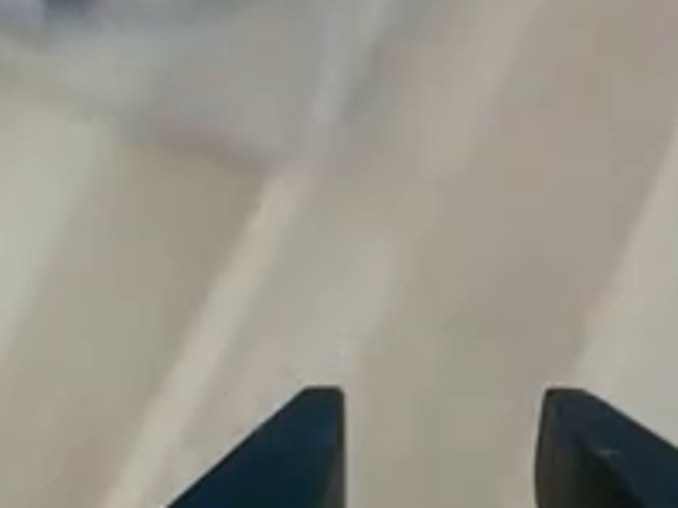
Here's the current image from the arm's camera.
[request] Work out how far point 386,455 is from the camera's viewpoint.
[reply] 27.3 centimeters
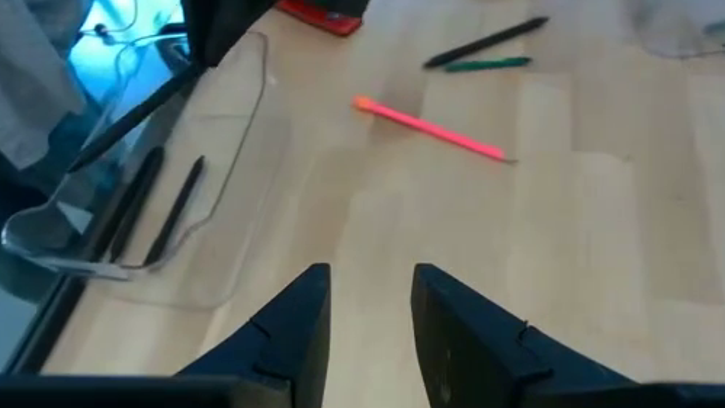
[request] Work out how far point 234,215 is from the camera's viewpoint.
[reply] 45.7 centimeters
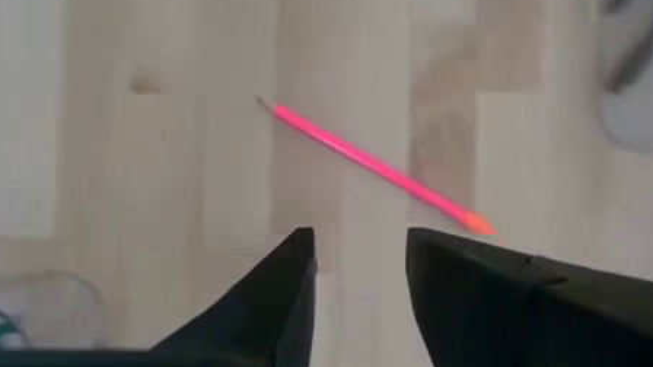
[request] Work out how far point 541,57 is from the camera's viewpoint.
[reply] 34.2 centimeters
